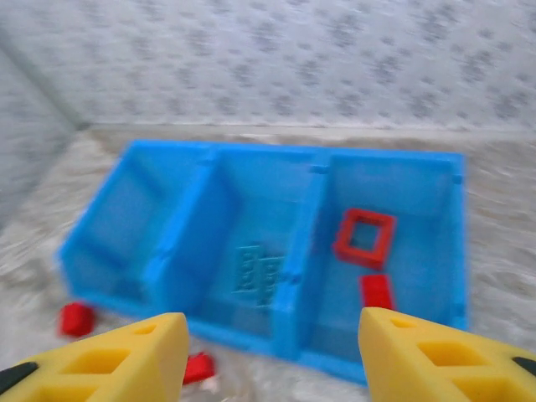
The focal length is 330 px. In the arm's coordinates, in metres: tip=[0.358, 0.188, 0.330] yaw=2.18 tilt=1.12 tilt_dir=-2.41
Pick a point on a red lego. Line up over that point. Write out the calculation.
Red lego: at (373, 259)
Going straight down, the gripper lands: below the image
Offset right in the image ≈ 0.057 m
Offset up in the image ≈ 0.153 m
Image right, in the arm's axes = (cos(yaw), sin(yaw)) = (cos(2.18), sin(2.18)) = (-0.572, 0.820)
Image up, in the arm's axes = (-sin(yaw), cos(yaw)) = (-0.820, -0.572)
Move = offset right * image right + offset up * image up = 0.057 * (-0.572, 0.820) + 0.153 * (-0.820, -0.572) = (-0.158, -0.041) m
Target = tip + move = (0.358, 0.188) + (-0.158, -0.041) = (0.200, 0.147) m
Length of the move = sqrt((-0.158)^2 + (-0.041)^2) = 0.163 m
Lined up to begin with (within 0.02 m)? 0.163 >= 0.02, so no
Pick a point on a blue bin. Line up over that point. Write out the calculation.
Blue bin: at (214, 232)
Going straight down, the gripper lands: below the image
Offset right in the image ≈ -0.143 m
Offset up in the image ≈ 0.216 m
Image right, in the arm's axes = (cos(yaw), sin(yaw)) = (cos(2.18), sin(2.18)) = (-0.572, 0.820)
Image up, in the arm's axes = (-sin(yaw), cos(yaw)) = (-0.820, -0.572)
Move = offset right * image right + offset up * image up = -0.143 * (-0.572, 0.820) + 0.216 * (-0.820, -0.572) = (-0.095, -0.241) m
Target = tip + move = (0.358, 0.188) + (-0.095, -0.241) = (0.263, -0.053) m
Length of the move = sqrt((-0.095)^2 + (-0.241)^2) = 0.259 m
Lined up to begin with (within 0.02 m)? 0.259 >= 0.02, so no
